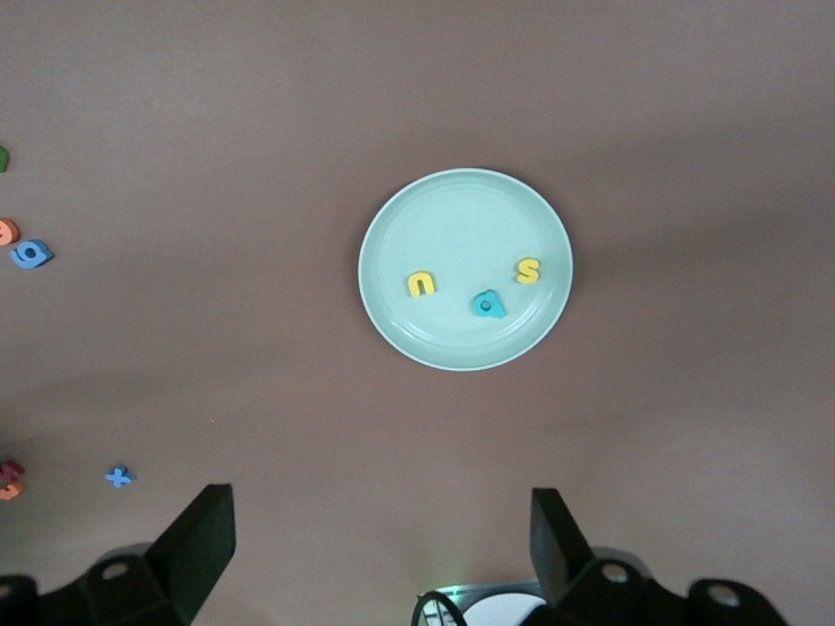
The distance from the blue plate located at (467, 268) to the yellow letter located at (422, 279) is 5cm.
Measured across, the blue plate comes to 20cm.
